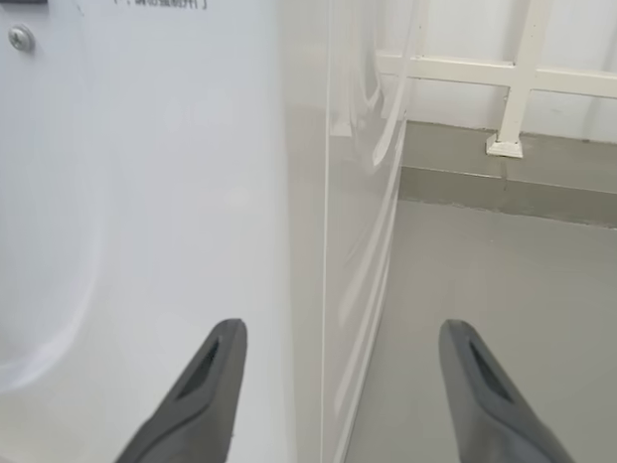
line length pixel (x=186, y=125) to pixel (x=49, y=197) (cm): 9.8
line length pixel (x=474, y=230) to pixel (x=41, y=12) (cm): 87.7
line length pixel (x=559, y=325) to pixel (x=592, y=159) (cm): 50.9
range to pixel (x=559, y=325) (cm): 71.8
